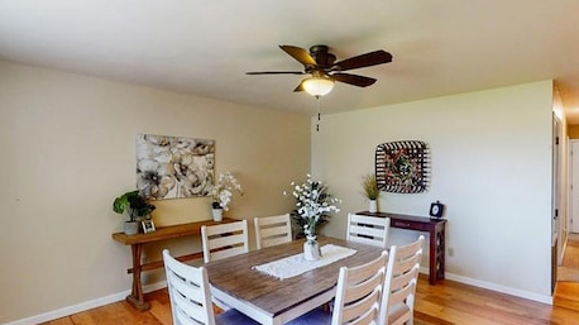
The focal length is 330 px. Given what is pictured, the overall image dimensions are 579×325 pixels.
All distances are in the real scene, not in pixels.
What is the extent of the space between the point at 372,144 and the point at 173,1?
3.62 meters

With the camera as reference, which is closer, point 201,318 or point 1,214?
point 201,318

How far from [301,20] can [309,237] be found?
1.47m

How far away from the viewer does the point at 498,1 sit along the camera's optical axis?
182cm

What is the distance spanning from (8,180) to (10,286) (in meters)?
0.91

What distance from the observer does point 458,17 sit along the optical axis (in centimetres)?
199

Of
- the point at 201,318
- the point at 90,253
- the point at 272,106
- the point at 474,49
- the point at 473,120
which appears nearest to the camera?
the point at 201,318

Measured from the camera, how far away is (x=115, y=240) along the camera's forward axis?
325 centimetres

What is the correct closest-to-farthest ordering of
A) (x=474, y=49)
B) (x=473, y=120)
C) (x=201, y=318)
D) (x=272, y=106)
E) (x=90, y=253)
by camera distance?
(x=201, y=318) → (x=474, y=49) → (x=90, y=253) → (x=473, y=120) → (x=272, y=106)

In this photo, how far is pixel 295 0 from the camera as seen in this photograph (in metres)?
1.78

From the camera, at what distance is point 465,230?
397 cm

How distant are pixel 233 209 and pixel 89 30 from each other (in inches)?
109

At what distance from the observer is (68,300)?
9.80 ft

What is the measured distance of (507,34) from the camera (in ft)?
7.37

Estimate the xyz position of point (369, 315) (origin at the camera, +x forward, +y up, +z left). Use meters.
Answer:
(1.81, -0.85, -0.44)

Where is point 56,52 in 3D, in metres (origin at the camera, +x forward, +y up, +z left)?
(2.49, 0.85, 1.82)

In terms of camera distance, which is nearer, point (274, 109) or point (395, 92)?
point (395, 92)

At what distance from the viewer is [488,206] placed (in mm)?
3800

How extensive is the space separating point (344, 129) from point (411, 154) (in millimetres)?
1190

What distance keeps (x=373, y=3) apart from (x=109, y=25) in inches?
63.8

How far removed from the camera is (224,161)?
4.30 meters

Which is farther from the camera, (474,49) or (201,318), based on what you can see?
(474,49)

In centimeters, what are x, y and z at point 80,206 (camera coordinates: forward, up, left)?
(306, -43, 202)
